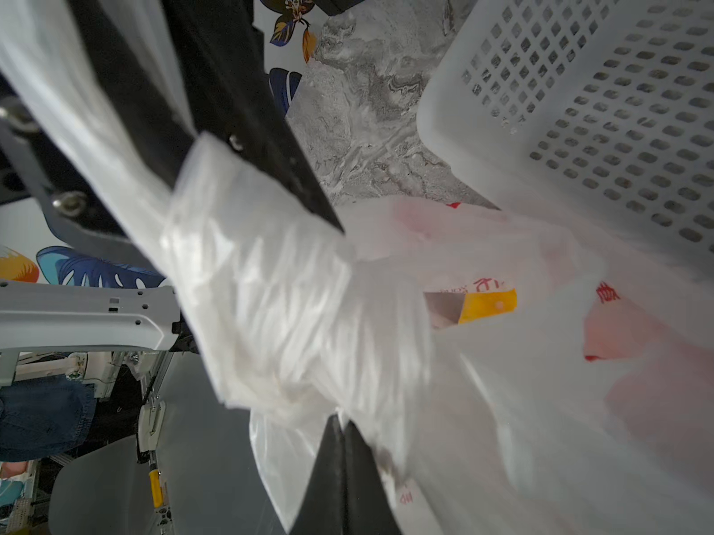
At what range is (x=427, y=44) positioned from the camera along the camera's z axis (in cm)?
36.8

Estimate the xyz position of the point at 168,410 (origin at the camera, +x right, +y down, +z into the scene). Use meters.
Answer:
(-0.440, 0.312, 0.689)

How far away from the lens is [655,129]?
0.216 meters

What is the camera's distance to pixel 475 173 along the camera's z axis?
19.2 centimetres

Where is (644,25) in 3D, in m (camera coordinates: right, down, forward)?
(0.215, -0.169, 0.229)

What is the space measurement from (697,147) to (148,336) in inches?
19.83

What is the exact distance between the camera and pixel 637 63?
228 mm

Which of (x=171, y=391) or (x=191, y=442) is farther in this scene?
(x=171, y=391)

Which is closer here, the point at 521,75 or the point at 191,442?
the point at 521,75

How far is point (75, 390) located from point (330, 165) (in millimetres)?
1363

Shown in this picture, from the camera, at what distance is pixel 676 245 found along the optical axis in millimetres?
200

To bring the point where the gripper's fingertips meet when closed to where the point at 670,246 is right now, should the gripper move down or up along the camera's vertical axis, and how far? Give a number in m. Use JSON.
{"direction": "up", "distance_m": 0.062}

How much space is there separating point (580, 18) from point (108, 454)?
1.563m

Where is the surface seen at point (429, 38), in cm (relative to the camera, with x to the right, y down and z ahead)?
(8.9, -26.3, 36.7)

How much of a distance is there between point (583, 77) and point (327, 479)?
32.6cm

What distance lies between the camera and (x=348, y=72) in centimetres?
46.2

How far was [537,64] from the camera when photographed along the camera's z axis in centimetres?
23.9

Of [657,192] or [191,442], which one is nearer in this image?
[657,192]

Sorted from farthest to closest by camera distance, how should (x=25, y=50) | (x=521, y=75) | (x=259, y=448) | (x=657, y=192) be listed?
(x=521, y=75) > (x=657, y=192) > (x=259, y=448) > (x=25, y=50)

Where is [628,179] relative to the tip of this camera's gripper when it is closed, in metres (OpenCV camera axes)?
(0.198, -0.108, 0.125)

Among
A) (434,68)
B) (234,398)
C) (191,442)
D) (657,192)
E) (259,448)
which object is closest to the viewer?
(234,398)

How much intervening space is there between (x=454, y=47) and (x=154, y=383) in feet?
3.093

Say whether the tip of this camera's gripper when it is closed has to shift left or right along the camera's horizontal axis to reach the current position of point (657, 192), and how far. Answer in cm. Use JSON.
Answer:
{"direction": "right", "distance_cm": 20.7}

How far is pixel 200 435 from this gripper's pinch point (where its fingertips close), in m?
0.615

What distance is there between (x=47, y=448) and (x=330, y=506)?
1562mm

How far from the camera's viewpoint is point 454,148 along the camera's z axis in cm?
20.6

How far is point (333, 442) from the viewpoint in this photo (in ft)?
0.263
